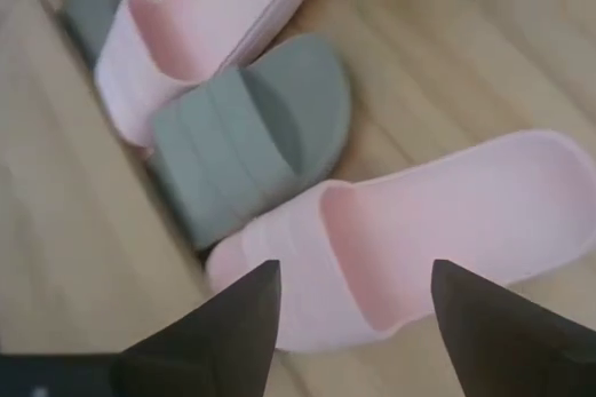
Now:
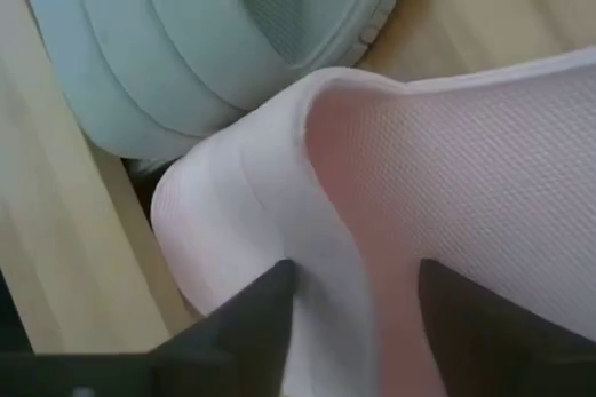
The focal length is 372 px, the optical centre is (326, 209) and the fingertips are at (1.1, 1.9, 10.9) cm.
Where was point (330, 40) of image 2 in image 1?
[317, 165]
